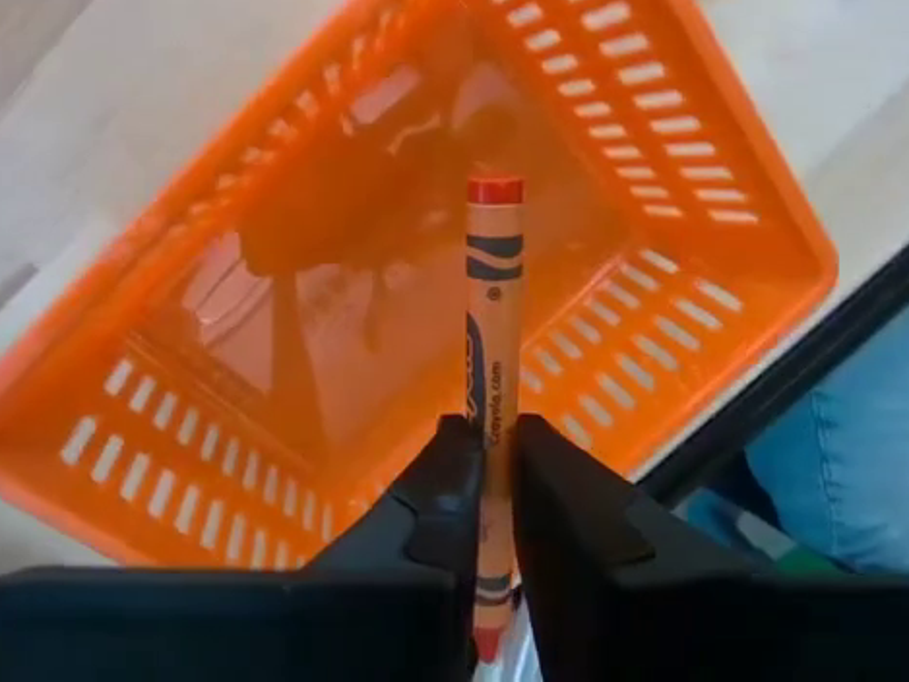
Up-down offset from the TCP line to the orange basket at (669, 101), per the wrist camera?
0.057 metres up

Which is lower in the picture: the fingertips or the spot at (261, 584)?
The spot at (261, 584)

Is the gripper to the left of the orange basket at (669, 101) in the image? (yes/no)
Yes

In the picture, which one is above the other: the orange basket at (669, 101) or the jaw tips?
The orange basket at (669, 101)

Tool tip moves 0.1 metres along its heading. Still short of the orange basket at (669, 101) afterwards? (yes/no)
No

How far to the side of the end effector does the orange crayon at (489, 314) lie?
0.003 metres to the left

